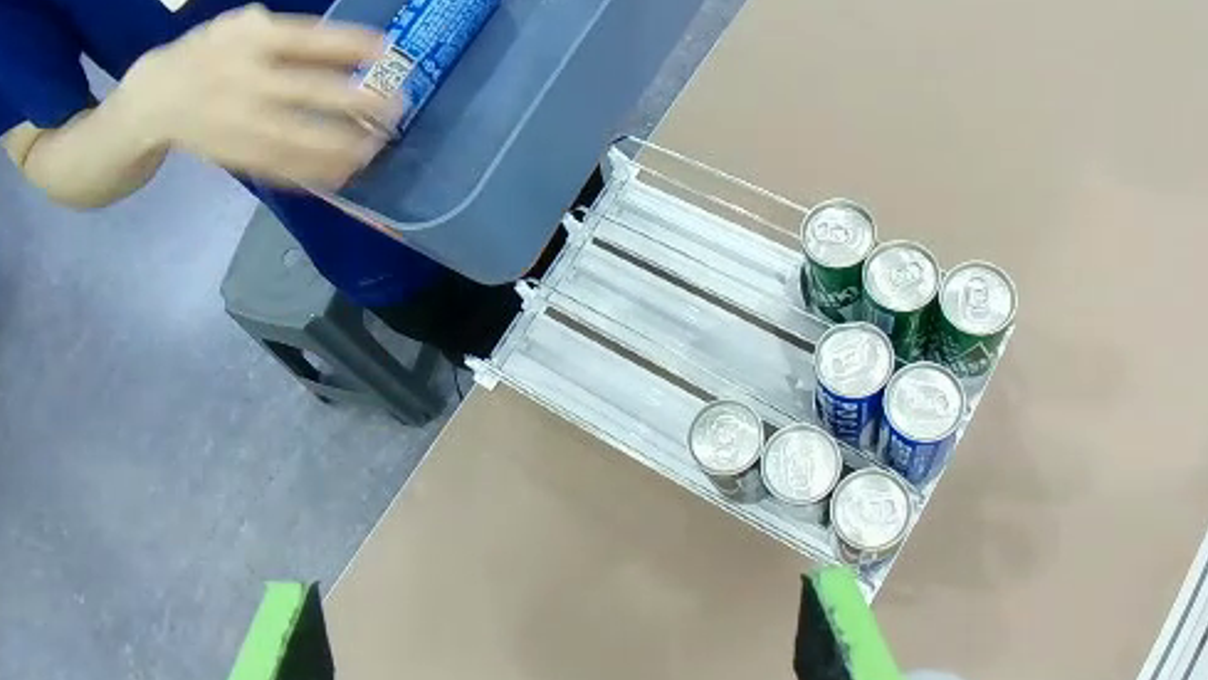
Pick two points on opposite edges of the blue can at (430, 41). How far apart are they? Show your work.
True size: about 5.3 cm
Endpoints: (395, 15), (457, 61)
Size in the image = sqrt((457 - 395)^2 + (61 - 15)^2) = 77 px
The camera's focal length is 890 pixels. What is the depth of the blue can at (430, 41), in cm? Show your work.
Distance from the camera = focal length * true size / size in the image = 890 * 5.3 / 77 = 61.3 cm
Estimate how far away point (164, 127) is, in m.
0.51
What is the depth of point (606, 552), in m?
0.69
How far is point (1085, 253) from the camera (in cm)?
65.6
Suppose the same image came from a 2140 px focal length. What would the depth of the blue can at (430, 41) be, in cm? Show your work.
Distance from the camera = focal length * true size / size in the image = 2140 * 5.3 / 77 = 147.3 cm
